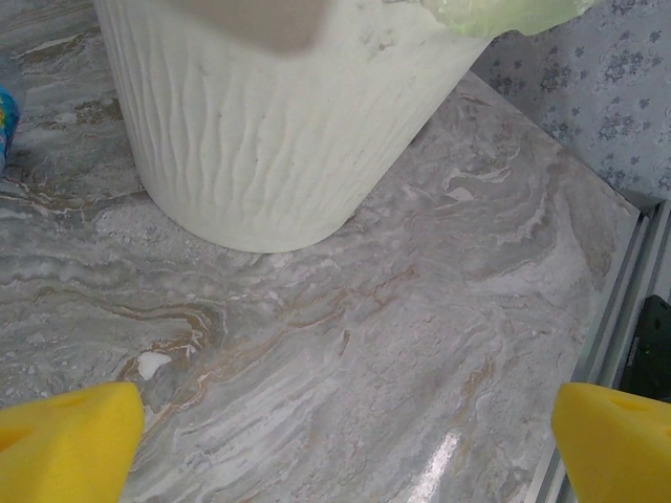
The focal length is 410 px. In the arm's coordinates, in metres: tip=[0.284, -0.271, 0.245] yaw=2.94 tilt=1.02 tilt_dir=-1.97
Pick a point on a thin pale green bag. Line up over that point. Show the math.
Thin pale green bag: pixel (469, 18)
Where the gripper would land: (243, 468)
Gap right in the picture: about 0.044 m
Gap up in the picture: about 0.145 m
Picture right, in the arm's axes = (cos(yaw), sin(yaw)) = (cos(2.94), sin(2.94)) = (-0.980, 0.200)
Picture up, in the arm's axes = (-sin(yaw), cos(yaw)) = (-0.200, -0.980)
Move = gap right * picture right + gap up * picture up = 0.044 * (-0.980, 0.200) + 0.145 * (-0.200, -0.980) = (-0.072, -0.133) m
Target = tip + move = (0.284, -0.271) + (-0.072, -0.133) = (0.212, -0.404) m
Length of the move = sqrt((-0.072)^2 + (-0.133)^2) = 0.151 m
Lined up already (within 0.02 m)? 0.151 >= 0.02, so no
